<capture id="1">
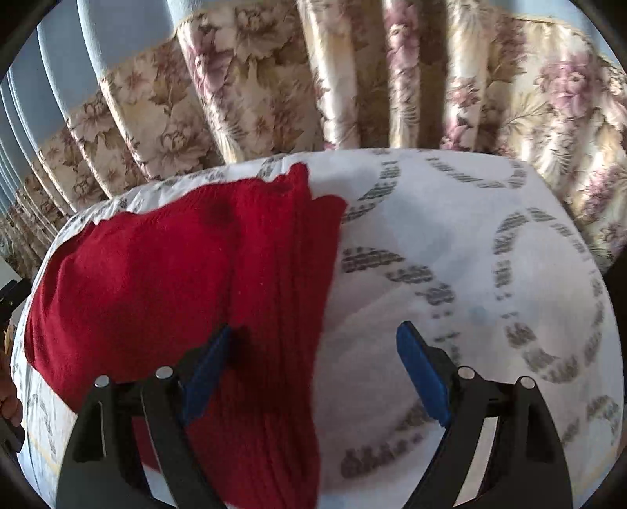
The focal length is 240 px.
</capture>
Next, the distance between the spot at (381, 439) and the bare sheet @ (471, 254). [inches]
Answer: 5.8
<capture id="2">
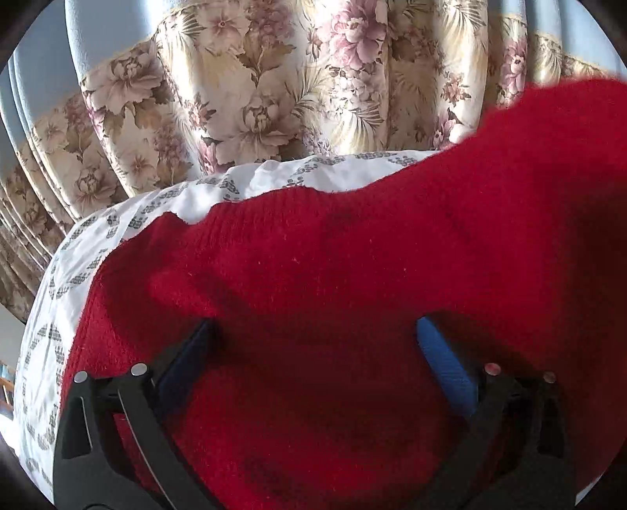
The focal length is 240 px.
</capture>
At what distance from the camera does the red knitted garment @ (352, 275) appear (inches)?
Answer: 4.7
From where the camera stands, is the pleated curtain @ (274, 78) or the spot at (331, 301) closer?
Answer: spot at (331, 301)
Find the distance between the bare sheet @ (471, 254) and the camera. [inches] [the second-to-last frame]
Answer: 6.3
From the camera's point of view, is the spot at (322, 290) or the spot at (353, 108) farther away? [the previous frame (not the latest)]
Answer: spot at (353, 108)
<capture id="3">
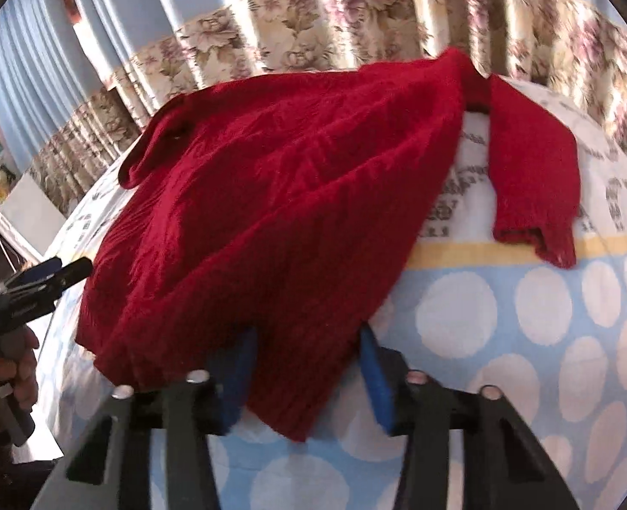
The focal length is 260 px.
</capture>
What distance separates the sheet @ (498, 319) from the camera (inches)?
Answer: 4.3
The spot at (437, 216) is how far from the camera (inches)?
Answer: 6.3
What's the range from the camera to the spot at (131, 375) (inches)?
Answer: 3.8
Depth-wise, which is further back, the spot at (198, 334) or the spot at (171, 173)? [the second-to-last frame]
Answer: spot at (171, 173)
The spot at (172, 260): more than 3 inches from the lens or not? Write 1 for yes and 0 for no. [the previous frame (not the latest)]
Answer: 1
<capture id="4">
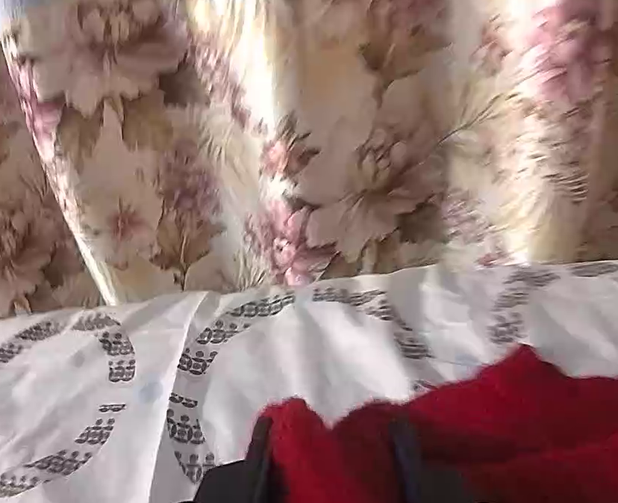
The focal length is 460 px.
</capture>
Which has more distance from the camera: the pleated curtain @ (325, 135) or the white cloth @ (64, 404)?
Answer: pleated curtain
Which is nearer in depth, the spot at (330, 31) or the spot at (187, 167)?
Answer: spot at (330, 31)
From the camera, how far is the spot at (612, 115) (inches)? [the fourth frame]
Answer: 17.7
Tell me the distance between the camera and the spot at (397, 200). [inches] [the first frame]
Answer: 8.2
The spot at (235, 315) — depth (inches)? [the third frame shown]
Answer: 4.4
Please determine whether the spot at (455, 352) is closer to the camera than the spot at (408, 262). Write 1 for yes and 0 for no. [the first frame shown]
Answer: 1
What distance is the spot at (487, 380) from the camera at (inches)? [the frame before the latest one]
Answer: 3.7
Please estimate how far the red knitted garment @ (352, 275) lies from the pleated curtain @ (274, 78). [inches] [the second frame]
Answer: 15.1
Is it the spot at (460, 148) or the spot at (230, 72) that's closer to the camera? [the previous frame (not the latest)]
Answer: spot at (460, 148)
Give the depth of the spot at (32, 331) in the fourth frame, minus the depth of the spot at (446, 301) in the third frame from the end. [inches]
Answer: 9.3
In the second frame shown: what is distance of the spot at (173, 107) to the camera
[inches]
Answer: 14.0
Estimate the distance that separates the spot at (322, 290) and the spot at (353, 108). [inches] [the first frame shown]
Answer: 12.3
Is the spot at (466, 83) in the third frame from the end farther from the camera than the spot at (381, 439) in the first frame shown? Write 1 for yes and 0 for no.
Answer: 1
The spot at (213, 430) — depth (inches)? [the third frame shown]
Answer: 2.4
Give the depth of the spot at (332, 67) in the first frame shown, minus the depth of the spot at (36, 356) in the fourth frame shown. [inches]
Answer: -2.0
